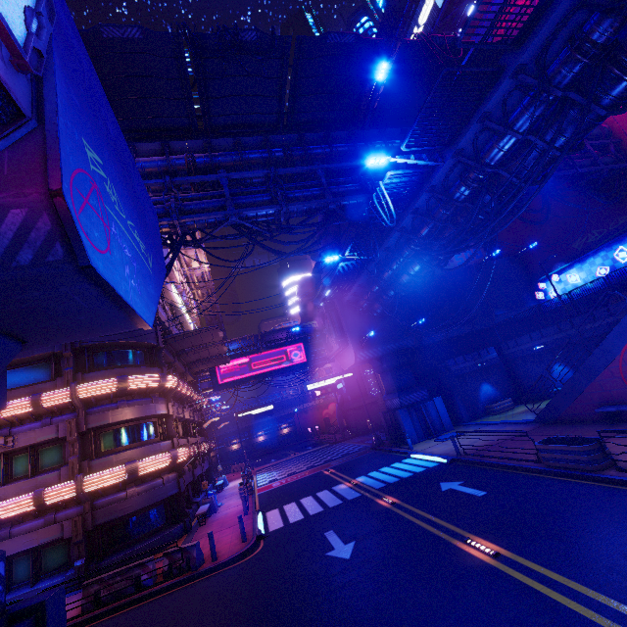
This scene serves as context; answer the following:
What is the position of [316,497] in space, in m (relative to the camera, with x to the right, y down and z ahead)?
(0.20, 10.79, 18.42)

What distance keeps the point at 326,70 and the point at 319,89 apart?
0.93 m

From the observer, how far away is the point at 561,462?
11234mm

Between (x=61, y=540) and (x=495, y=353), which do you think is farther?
(x=495, y=353)

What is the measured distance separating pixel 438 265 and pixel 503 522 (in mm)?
13271

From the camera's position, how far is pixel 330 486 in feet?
65.5

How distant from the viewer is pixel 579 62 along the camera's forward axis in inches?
348

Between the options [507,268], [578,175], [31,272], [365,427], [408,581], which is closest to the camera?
[31,272]

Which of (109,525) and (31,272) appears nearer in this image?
(31,272)

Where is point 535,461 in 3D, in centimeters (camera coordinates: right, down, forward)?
(896, 600, 1266)

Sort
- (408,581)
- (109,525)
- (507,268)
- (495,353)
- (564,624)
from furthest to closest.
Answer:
1. (507,268)
2. (495,353)
3. (109,525)
4. (408,581)
5. (564,624)

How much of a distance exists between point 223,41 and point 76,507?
889 inches

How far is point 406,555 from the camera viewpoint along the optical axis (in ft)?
30.0

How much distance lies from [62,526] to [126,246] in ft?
54.3

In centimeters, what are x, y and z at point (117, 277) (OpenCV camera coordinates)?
(-363, -66, 580)

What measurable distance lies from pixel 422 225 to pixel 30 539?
24.6m

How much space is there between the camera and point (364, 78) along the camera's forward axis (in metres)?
15.8

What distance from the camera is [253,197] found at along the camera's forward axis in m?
15.6

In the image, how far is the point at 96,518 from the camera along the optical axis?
15586 mm

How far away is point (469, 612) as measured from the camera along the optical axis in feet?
20.8

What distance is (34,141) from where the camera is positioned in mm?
4504

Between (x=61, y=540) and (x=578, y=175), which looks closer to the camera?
(x=61, y=540)

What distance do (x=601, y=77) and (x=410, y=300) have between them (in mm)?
21516
